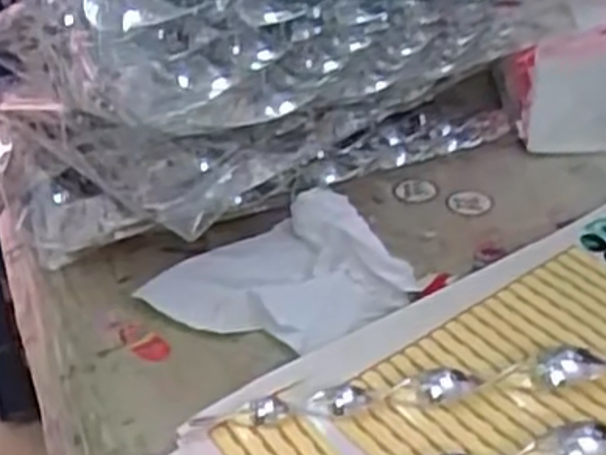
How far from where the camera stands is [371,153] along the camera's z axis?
2.068ft

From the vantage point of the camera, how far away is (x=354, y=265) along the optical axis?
0.52 meters

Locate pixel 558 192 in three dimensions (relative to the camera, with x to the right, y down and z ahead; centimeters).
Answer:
(15.8, -2.2, 61.4)

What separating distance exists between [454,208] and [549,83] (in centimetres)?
10.2

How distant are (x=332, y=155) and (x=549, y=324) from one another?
0.617 feet

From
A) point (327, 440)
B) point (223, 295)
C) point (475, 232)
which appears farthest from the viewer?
point (475, 232)

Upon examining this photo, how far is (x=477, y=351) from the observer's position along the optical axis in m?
0.47

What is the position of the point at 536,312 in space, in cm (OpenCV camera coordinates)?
(11.5, 4.2, 49.1)

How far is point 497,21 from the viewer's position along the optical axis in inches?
25.36

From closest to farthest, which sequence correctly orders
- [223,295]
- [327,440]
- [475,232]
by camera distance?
1. [327,440]
2. [223,295]
3. [475,232]

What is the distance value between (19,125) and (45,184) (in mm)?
48

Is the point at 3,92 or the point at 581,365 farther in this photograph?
the point at 3,92

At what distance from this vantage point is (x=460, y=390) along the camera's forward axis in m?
0.44

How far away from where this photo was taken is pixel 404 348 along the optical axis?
1.539 ft

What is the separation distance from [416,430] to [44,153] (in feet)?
0.88

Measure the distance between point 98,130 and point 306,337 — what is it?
16.7cm

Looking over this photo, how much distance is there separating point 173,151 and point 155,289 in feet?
0.25

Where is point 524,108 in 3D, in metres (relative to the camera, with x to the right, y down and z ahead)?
(0.142, -0.077, 0.632)

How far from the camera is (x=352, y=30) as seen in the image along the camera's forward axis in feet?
1.92

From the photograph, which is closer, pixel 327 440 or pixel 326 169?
pixel 327 440

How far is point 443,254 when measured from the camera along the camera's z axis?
0.56 metres

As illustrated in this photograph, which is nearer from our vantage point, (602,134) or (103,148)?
(103,148)

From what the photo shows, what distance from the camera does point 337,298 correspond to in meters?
0.51
